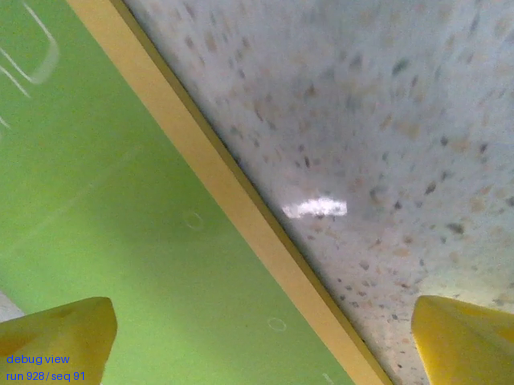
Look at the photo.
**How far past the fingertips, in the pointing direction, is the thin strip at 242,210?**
~1.3 centimeters

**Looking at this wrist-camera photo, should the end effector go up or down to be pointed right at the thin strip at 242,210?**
up

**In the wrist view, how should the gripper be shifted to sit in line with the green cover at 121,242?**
5.2 centimeters to the left, 0.6 centimeters up

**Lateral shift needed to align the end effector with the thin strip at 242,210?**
0.6 centimeters to the left

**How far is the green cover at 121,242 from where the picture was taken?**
~11.6 centimeters

